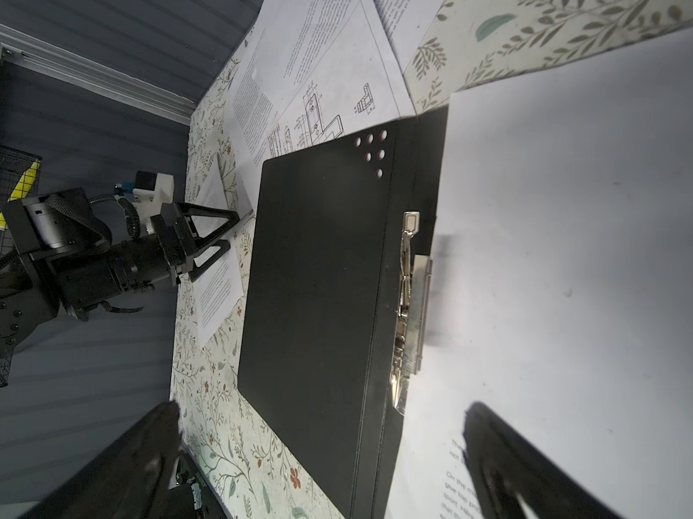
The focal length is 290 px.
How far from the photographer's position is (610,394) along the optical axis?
13.9cm

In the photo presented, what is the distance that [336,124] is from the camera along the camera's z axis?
0.292 metres

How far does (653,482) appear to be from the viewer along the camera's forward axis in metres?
0.130

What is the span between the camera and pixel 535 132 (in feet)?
0.546

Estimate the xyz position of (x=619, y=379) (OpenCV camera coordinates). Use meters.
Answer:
(0.117, 0.048, 0.138)

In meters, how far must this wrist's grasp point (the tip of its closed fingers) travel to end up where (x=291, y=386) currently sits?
0.236

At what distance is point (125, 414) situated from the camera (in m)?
0.649

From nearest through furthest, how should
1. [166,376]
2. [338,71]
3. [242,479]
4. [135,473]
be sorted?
1. [135,473]
2. [338,71]
3. [242,479]
4. [166,376]

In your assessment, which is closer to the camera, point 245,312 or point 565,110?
point 565,110

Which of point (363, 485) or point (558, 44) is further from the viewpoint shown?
point (363, 485)

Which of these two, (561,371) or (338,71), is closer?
(561,371)

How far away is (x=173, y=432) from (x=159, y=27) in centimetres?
70.3

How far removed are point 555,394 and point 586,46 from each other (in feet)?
0.537

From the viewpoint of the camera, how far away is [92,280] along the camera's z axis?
0.309 meters

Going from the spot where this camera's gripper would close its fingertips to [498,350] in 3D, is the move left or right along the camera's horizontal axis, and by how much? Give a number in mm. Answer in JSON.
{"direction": "right", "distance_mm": 93}

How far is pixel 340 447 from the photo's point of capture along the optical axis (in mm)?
253

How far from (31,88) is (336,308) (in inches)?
31.52

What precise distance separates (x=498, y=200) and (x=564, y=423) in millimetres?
110

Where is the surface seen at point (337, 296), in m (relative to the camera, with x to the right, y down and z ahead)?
(-0.010, 0.032, 0.269)

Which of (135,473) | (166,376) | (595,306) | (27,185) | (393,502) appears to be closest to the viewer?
(135,473)

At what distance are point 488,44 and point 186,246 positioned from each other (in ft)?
1.096

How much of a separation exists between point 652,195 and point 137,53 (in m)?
0.820

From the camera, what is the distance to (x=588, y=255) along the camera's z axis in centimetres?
14.7

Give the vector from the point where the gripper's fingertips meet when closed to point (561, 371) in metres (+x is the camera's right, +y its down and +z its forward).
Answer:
(0.112, 0.002, 0.057)

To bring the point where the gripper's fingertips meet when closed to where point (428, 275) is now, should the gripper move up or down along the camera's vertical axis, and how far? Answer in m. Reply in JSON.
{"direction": "up", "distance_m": 0.039}

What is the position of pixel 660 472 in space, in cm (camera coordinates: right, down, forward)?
(12.3, 7.9, 12.8)

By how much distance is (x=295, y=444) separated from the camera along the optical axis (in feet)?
0.977
